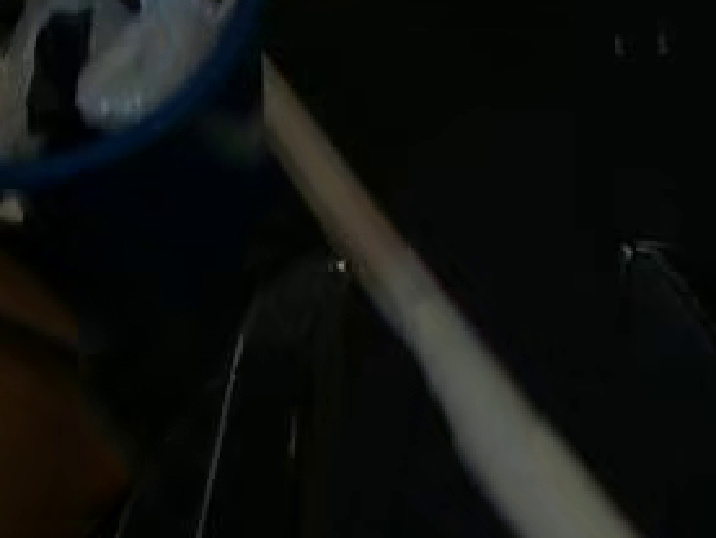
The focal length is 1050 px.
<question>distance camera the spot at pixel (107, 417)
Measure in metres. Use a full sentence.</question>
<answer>The distance between the lens and the spot at pixel (107, 417) is 0.803 metres.</answer>
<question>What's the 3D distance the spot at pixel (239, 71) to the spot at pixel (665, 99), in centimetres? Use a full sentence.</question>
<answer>The 3D distance between the spot at pixel (239, 71) and the spot at pixel (665, 99) comes to 39.5 centimetres.</answer>
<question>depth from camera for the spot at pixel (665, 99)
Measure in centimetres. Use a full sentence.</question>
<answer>In this image, the depth of the spot at pixel (665, 99) is roughly 85.2 centimetres.</answer>
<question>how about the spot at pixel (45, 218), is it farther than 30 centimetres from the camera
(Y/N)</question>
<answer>Y.</answer>
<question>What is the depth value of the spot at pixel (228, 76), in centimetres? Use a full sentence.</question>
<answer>The distance from the camera to the spot at pixel (228, 76) is 61.6 centimetres.</answer>
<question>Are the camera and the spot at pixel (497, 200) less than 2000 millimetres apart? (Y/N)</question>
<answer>Y.</answer>
